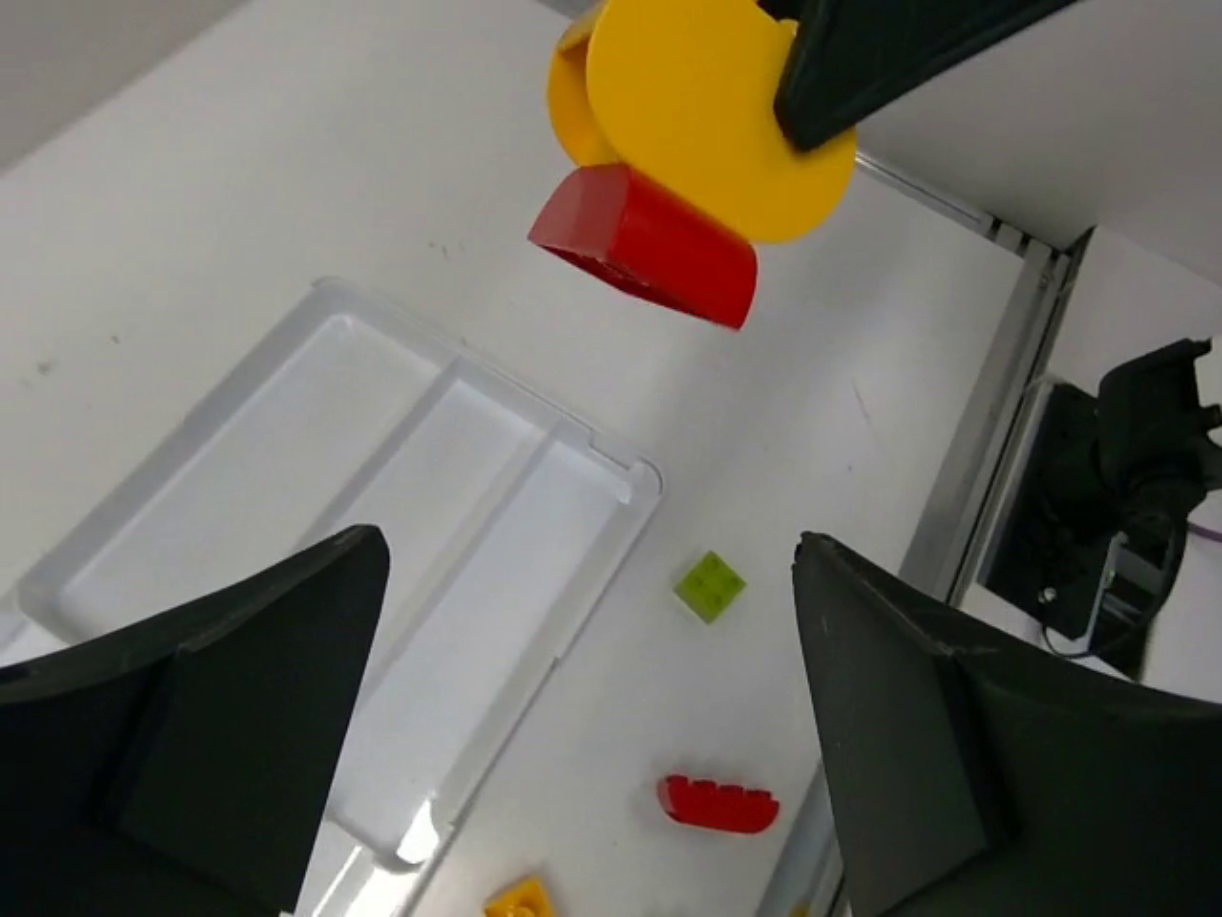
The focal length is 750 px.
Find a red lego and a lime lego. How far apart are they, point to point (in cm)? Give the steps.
Red lego: at (718, 805), depth ≈ 40.4 cm
Lime lego: at (709, 585), depth ≈ 47.7 cm
Gap in the image plane ≈ 10.8 cm
Depth gap = 47.7 - 40.4 = 7.3 cm
Straight-line distance = √(gap in the image plane² + depth gap²) = √(10.8² + 7.3²) = 13.0 cm
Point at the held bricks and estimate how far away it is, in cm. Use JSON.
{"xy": [695, 106], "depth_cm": 14.8}
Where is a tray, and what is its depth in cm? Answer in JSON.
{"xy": [382, 478], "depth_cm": 48.0}
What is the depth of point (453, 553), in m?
0.467
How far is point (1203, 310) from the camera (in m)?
0.645
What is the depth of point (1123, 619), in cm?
50.4
